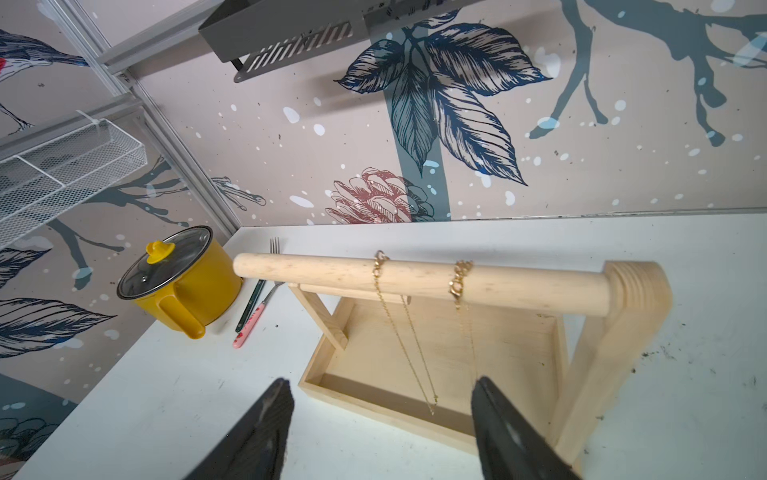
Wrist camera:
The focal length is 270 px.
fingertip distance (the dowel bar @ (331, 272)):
8.2cm
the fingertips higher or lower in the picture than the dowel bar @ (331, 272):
lower
